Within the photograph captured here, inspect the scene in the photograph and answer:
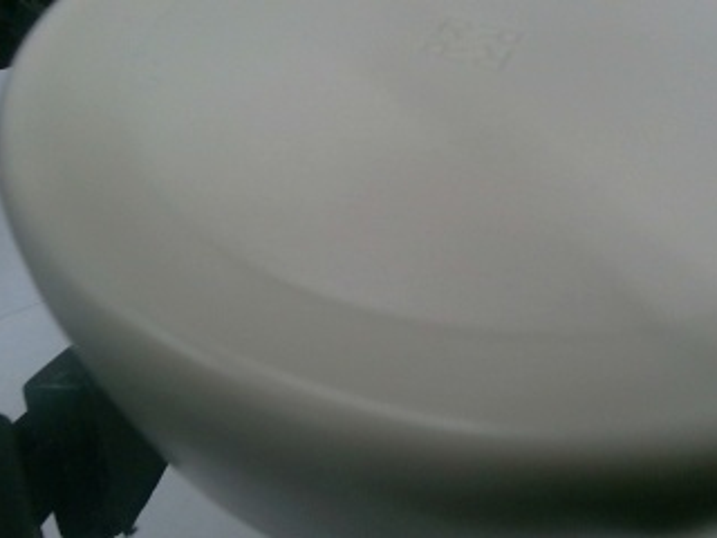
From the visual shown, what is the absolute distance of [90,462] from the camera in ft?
0.209

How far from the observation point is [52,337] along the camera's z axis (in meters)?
0.224

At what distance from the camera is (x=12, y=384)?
21.0cm

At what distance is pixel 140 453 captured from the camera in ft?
0.238

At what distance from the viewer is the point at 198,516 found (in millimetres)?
172

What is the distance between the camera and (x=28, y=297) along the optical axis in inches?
9.41

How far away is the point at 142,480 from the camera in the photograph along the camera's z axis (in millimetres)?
72

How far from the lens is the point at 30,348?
0.723 ft
